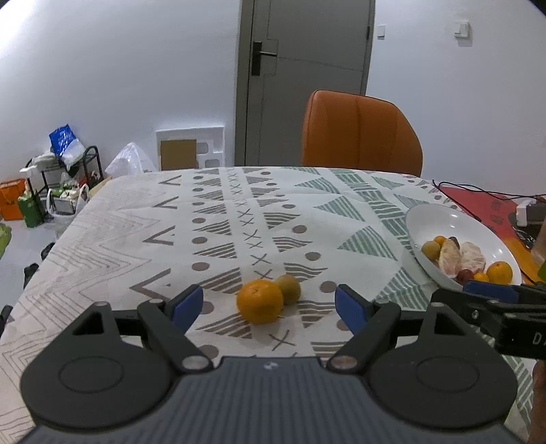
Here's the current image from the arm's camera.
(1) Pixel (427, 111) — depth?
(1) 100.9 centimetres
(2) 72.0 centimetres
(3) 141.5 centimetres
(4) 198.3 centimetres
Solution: (1) 100.9 centimetres
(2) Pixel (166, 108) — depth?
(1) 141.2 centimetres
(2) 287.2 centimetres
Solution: (1) 141.2 centimetres
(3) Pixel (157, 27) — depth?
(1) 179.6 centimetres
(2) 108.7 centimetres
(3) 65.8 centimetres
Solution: (2) 108.7 centimetres
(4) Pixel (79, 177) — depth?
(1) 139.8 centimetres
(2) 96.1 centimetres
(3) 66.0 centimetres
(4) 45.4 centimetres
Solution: (1) 139.8 centimetres
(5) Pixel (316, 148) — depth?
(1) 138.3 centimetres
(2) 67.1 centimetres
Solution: (2) 67.1 centimetres
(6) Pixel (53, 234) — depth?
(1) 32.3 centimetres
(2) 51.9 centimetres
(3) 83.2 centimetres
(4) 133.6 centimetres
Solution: (4) 133.6 centimetres
